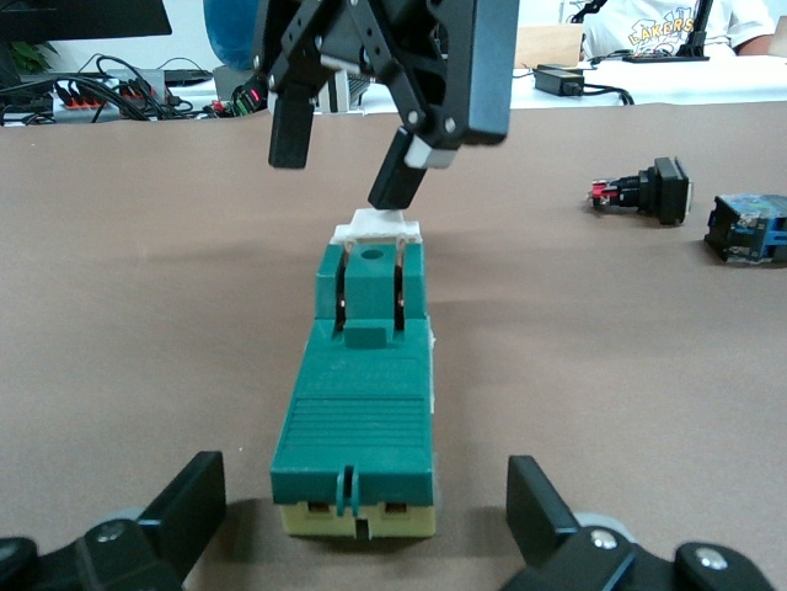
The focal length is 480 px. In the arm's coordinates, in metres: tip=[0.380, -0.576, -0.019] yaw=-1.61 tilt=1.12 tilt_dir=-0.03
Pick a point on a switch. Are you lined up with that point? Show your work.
Switch: at (357, 406)
Spot straight below the gripper: (367, 481)
Offset right in the picture ≈ 0.000 m
Offset up in the picture ≈ -0.005 m (measured parallel to the ground, though from here the point appears above the landing spot)
Picture right, in the arm's axes = (cos(yaw), sin(yaw)) = (cos(-1.61), sin(-1.61)) = (-0.039, -0.999)
Picture up, in the arm's axes = (-sin(yaw), cos(yaw)) = (0.999, -0.039)
Move = offset right × picture right + offset up × picture up = 0.000 × (-0.039, -0.999) + (-0.005) × (0.999, -0.039) = (-0.005, 0.000) m
New position = tip + move = (0.380, -0.576) + (-0.005, 0.000) = (0.375, -0.576) m
Length of the move = √((-0.005)² + 0.000²) = 0.005 m
Lined up (within 0.02 m)? 0.005 < 0.02, so yes
